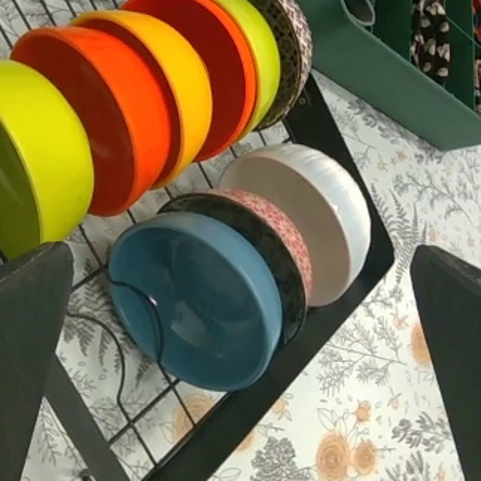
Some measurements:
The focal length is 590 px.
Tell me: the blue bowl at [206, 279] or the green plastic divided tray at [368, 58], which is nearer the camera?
Going with the blue bowl.
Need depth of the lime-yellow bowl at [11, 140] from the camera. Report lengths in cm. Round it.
That's 25 centimeters.
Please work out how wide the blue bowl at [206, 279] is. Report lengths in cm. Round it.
Something like 11 centimeters.
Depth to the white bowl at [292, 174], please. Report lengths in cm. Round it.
Estimated at 37 centimeters.
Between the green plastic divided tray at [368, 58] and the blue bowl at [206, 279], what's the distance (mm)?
Somewhere around 278 millimeters.
